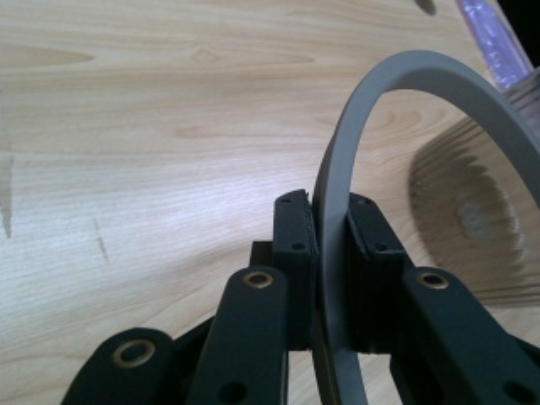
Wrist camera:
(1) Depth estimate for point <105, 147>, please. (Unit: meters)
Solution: Approximately 0.204 meters.
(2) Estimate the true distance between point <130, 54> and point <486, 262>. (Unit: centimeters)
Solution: I'd say 28.6 centimeters.
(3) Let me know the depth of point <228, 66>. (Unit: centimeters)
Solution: 26.7 centimeters.
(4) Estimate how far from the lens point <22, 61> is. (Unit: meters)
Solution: Its depth is about 0.199 meters.
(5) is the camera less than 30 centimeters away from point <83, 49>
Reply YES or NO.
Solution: YES.
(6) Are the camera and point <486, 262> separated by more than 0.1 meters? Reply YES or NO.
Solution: YES.
